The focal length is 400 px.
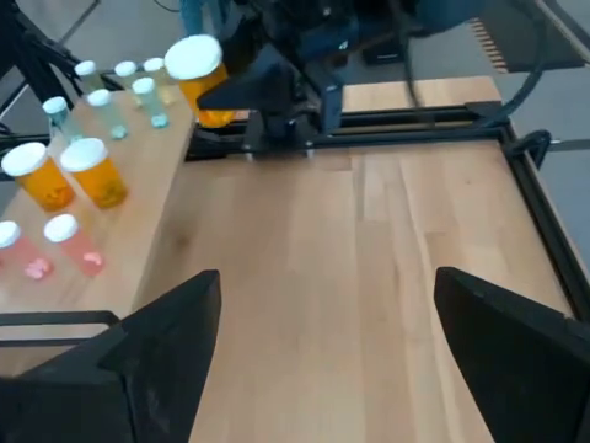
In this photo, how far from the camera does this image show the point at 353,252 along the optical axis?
0.539 meters

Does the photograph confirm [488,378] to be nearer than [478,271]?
Yes

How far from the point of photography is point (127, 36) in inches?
116.29

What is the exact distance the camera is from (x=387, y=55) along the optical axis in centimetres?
233.0

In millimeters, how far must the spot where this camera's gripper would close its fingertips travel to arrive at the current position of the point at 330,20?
291

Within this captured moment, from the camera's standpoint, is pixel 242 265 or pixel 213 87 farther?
pixel 242 265

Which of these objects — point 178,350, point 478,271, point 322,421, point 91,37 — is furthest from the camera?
point 91,37

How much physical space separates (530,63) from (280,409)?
2.528m

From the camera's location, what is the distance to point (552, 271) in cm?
48.5

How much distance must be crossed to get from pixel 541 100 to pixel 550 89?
0.125 metres

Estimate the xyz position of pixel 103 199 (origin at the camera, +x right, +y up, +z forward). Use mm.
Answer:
(-206, 23, 428)

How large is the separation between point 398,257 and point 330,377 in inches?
7.15

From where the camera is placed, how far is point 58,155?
512 millimetres

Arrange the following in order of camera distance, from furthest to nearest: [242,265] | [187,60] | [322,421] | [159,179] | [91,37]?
[91,37] > [242,265] > [159,179] > [322,421] > [187,60]

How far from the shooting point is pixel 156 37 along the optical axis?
286.1 centimetres

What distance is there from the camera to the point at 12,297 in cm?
37.5

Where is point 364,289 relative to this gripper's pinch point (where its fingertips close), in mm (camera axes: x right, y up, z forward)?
(77, -68, 392)

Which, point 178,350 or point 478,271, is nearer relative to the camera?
point 178,350

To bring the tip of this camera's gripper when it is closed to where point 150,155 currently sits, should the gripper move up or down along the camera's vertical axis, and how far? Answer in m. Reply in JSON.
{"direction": "up", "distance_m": 0.099}

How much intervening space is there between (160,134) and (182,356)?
485 millimetres

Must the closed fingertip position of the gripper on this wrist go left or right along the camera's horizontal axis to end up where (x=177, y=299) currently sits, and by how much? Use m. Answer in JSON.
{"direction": "left", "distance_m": 0.035}

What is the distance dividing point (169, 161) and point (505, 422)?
0.458 metres

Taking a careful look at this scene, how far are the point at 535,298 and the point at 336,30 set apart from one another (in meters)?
0.377

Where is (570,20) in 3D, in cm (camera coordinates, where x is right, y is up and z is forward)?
(178.5, 129.8, 254.4)

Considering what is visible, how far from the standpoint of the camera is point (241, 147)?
69.3cm

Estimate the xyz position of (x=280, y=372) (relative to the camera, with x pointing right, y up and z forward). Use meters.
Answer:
(-0.016, -0.168, 0.445)

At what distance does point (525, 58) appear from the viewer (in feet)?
7.492
